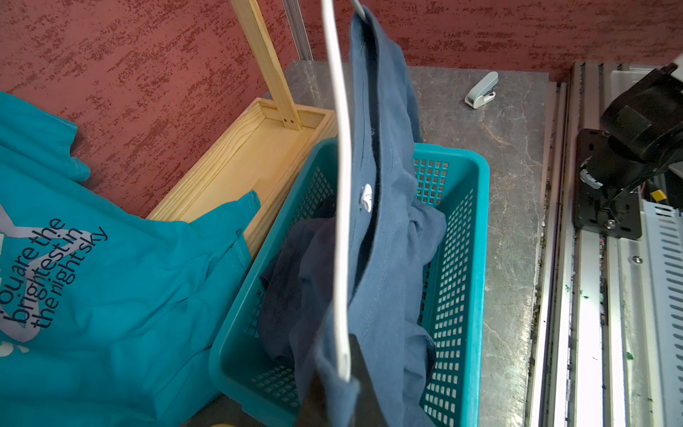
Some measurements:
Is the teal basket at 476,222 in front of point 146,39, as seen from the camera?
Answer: yes
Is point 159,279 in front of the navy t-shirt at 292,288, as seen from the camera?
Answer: no
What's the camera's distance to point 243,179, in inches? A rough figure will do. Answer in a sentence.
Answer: Relative to the camera, point 243,179 sits at a depth of 21 in.
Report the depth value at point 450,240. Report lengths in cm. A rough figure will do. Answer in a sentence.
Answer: Measured from the camera, point 450,240 is 35 cm away.
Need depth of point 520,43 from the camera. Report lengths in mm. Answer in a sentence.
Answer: Relative to the camera, point 520,43 sits at a depth of 555 mm.
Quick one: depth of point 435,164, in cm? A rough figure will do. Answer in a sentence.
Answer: Along the camera's viewing axis, point 435,164 is 36 cm out.
